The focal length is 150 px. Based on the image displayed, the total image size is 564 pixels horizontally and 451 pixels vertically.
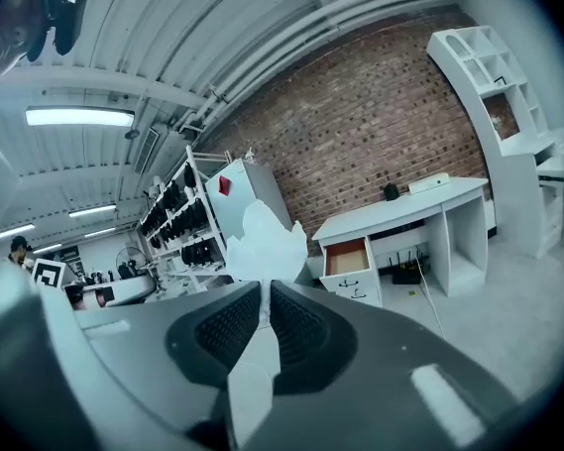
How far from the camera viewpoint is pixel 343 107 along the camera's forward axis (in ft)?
3.95

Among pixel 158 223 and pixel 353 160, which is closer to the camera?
pixel 353 160

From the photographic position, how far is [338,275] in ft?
2.97

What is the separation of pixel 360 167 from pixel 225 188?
1.30 m

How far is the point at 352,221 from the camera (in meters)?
1.12

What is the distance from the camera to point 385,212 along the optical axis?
0.97 m

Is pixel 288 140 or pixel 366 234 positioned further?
pixel 288 140

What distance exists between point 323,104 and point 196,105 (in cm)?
171.0

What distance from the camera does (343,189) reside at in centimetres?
145.8

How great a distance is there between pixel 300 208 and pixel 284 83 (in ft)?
5.03

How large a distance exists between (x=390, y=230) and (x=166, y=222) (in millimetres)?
2909

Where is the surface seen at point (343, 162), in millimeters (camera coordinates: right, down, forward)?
(626, -621, 1380)

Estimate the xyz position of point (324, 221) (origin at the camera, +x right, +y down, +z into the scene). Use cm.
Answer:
(46.9, -4.0, 163.5)

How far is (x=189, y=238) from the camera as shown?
1934mm

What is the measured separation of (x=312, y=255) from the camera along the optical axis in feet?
5.91

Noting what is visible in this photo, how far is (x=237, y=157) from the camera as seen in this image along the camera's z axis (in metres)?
1.91

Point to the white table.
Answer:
(416,201)

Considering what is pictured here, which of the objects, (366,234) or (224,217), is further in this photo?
(224,217)
